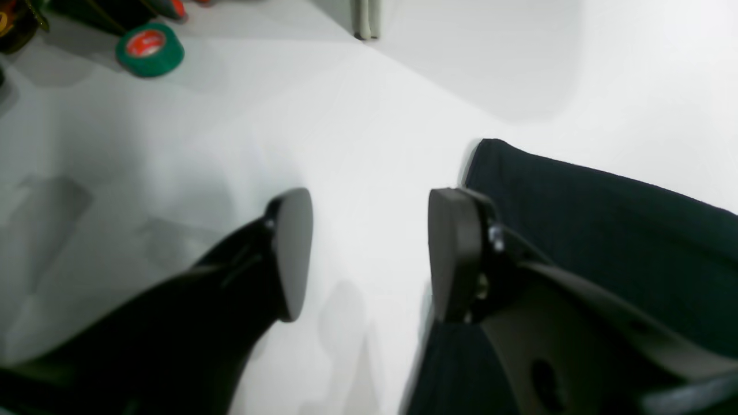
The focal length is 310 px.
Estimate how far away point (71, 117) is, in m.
0.29
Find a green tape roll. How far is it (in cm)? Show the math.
Position in the image: (150, 51)
Edge pixels: (122, 64), (176, 37)
Size in the image = √((176 − 122)² + (64 − 37)²) = 60 px
Real size ≈ 5.8 cm
Distance from the camera = focal length × real size ÷ size in the image = 310 × 5.8 ÷ 60 = 30.0 cm
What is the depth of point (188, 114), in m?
0.28
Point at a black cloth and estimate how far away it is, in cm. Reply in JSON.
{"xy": [639, 238], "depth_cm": 20.6}
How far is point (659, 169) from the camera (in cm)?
22.1
